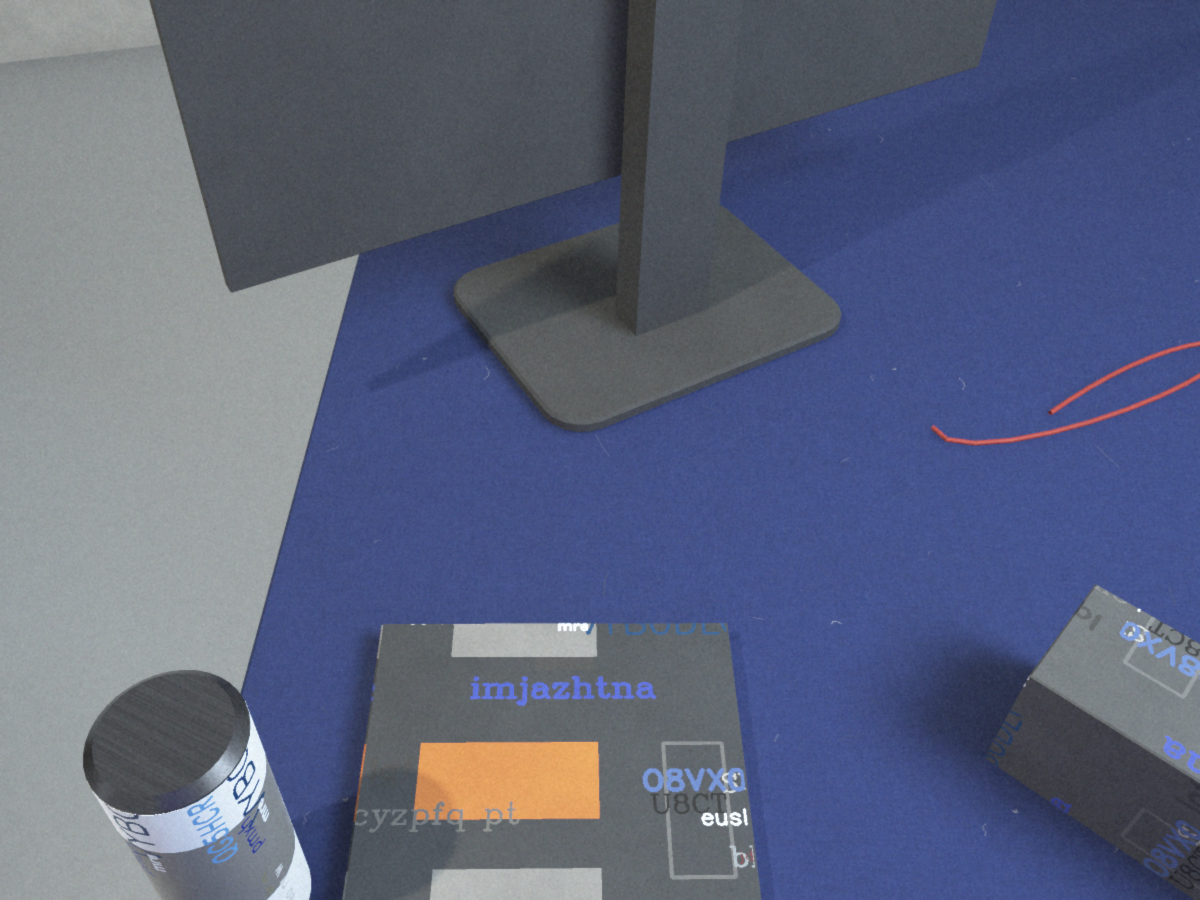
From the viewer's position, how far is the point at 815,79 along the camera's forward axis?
0.680 metres

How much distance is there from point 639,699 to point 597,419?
0.192 meters

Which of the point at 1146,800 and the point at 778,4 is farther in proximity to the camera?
the point at 778,4

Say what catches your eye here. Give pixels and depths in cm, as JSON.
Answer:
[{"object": "monitor", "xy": [534, 120], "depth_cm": 59.0}]

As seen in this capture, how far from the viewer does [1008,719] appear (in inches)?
19.11

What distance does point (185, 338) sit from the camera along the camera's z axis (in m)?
2.099

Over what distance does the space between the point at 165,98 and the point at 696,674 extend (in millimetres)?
2666

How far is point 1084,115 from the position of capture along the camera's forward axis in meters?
0.939

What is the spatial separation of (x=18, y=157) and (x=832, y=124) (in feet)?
7.399

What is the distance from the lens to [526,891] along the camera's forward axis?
0.450 m

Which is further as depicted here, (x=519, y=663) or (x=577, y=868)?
(x=519, y=663)

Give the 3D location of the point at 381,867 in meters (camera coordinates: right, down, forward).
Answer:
(-0.090, 0.172, 0.455)

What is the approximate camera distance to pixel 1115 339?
2.391 feet

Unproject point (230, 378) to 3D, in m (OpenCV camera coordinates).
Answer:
(-0.677, -0.131, 2.023)

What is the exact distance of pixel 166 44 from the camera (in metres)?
0.467

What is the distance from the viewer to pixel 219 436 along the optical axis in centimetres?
191.8

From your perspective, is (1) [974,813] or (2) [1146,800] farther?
(1) [974,813]

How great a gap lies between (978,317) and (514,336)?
1.022 feet
